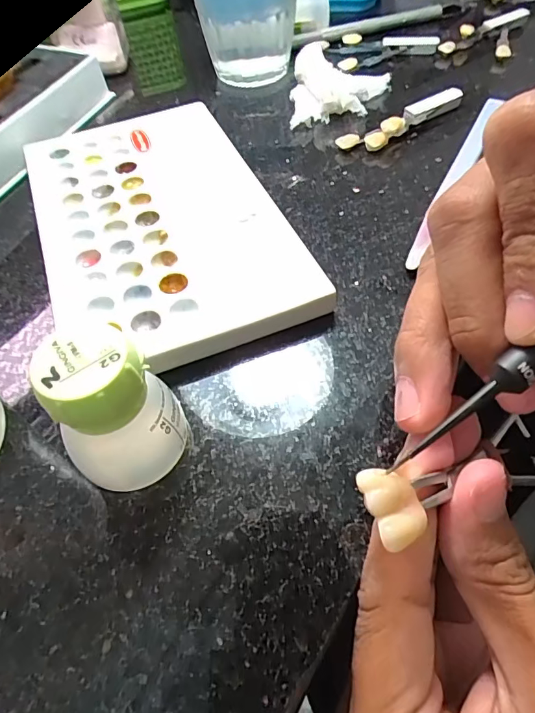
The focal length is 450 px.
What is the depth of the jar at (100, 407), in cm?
11.9
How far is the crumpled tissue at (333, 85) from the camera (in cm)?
24.1
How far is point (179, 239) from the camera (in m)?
0.18
